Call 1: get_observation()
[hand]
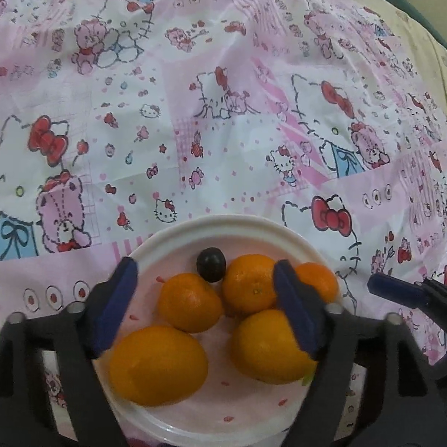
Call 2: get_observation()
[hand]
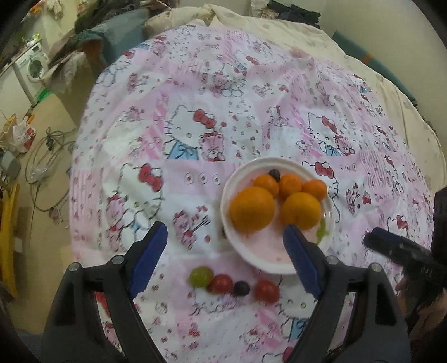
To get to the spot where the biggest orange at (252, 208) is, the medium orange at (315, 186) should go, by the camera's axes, 114 mm to the left, 24 mm down and 38 mm back.
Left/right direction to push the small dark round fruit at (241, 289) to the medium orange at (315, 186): right.
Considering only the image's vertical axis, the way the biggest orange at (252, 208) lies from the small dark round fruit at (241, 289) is up.
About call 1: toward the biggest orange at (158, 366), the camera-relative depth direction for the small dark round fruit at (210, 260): closer
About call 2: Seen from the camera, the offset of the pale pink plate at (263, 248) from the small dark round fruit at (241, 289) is 34 mm to the right, 46 mm up and 37 mm forward.
